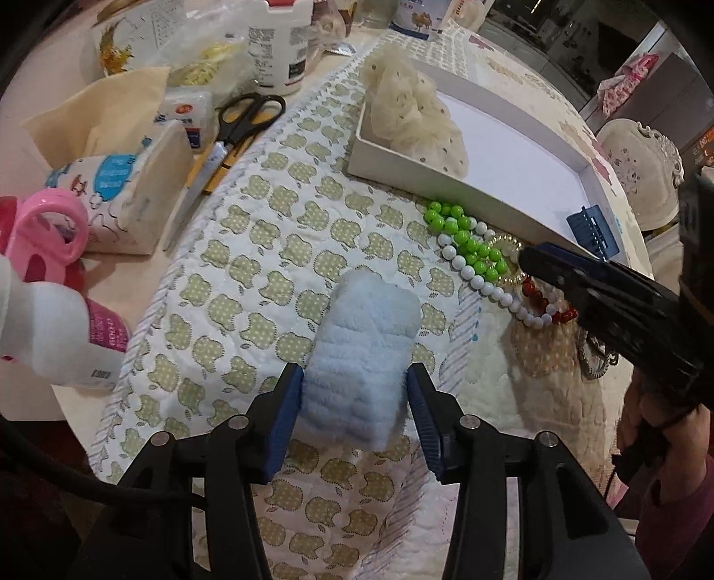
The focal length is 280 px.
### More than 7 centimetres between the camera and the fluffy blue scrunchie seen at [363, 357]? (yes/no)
yes

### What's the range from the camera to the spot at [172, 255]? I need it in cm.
14.0 centimetres.

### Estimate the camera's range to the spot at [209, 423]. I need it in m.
It's 0.117 metres away.

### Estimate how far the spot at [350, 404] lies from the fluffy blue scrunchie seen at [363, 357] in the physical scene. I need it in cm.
Just about 2.1 centimetres.

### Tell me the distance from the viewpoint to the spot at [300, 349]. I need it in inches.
5.6 inches, roughly.

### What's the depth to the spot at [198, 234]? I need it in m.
Roughly 0.146 metres from the viewpoint.

